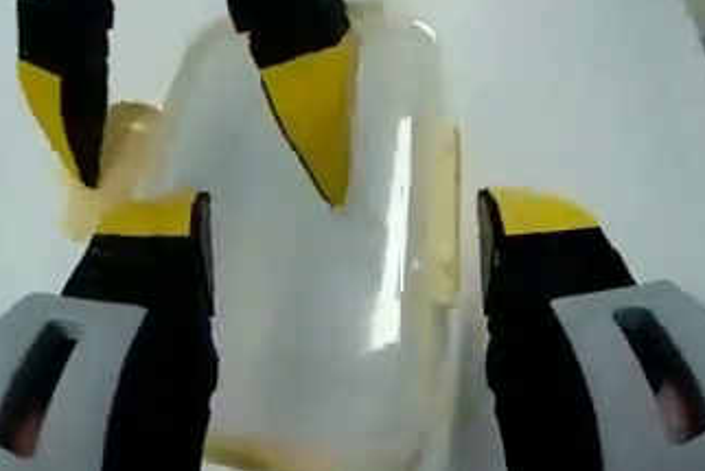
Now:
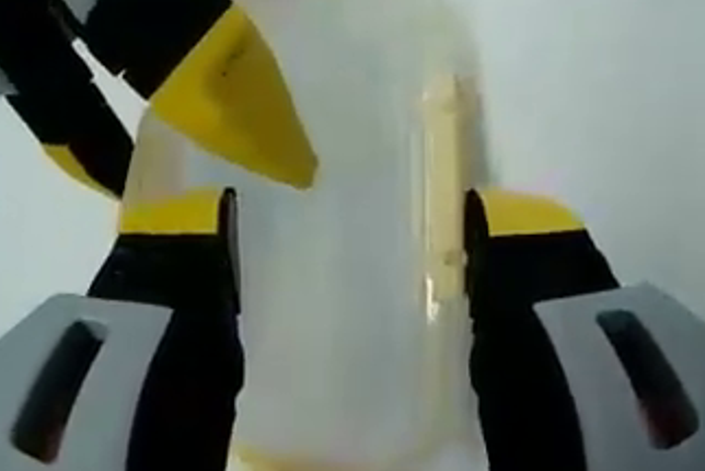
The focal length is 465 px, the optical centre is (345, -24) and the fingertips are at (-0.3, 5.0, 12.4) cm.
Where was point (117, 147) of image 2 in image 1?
[94, 115]
